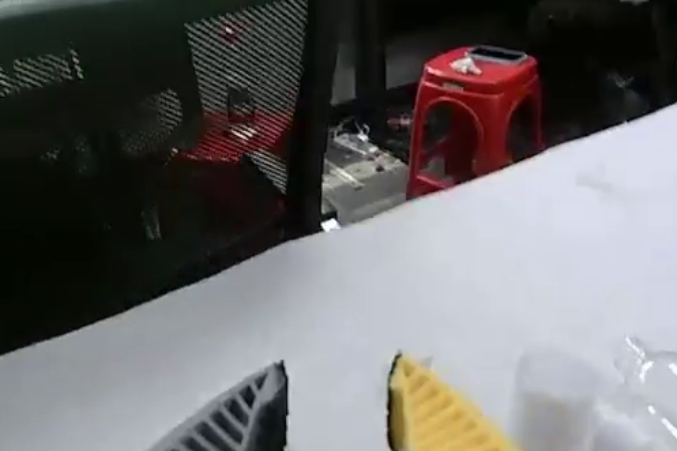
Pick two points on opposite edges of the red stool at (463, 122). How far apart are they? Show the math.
Actual size ≈ 37.6 cm
Edge pixels: (412, 122), (541, 122)
Size in pixels = 541 − 412 = 129 px
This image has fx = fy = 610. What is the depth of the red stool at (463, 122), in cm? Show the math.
Distance from the camera = focal length × actual size / size in pixels = 610 × 37.6 / 129 = 177.8 cm
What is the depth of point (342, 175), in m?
2.071
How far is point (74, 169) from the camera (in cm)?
50.0
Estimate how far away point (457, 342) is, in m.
0.359
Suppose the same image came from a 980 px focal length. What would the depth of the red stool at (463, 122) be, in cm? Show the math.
Distance from the camera = focal length × actual size / size in pixels = 980 × 37.6 / 129 = 285.6 cm
